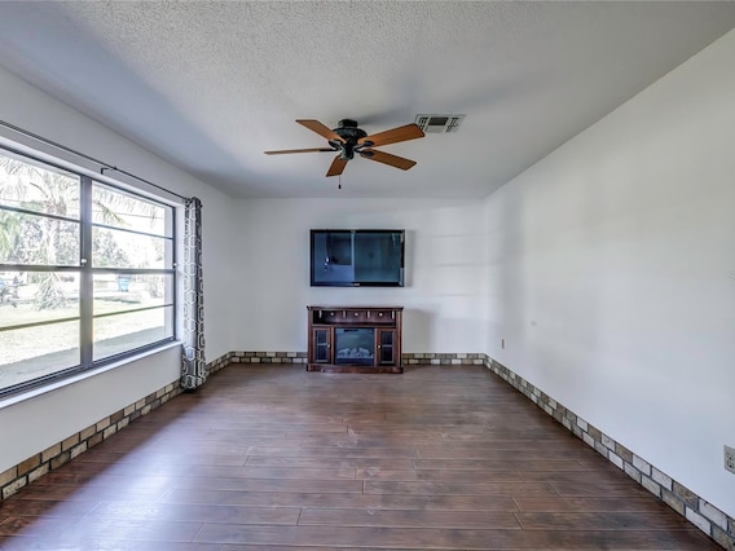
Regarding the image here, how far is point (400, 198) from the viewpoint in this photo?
533cm

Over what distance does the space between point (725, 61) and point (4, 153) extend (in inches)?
167

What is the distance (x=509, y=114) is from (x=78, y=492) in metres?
3.94

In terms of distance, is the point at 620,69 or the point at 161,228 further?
the point at 161,228

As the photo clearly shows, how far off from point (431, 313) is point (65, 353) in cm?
438

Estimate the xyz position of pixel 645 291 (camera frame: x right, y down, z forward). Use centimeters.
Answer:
(186, 11, 229)

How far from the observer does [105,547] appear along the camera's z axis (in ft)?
5.57

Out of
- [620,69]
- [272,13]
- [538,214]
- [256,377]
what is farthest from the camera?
[256,377]

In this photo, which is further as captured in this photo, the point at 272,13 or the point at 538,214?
the point at 538,214

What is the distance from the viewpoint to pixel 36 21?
160 centimetres

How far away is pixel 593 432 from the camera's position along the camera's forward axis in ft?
9.07

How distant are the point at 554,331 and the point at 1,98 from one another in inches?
181

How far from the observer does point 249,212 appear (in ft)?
17.7

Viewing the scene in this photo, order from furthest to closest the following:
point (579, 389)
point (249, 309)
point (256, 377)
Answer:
point (249, 309) > point (256, 377) > point (579, 389)

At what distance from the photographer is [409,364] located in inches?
209

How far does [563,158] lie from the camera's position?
3196mm

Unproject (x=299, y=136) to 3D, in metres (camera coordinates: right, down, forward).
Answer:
(-0.59, -1.20, 2.88)

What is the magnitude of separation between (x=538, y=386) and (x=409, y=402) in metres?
1.39

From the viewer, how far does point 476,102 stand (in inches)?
93.1

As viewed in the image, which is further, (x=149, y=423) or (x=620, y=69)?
(x=149, y=423)

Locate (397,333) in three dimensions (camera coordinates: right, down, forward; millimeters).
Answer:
(440, 844, 4940)

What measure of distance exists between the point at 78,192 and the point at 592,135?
422 cm

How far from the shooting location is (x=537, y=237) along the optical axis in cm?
373
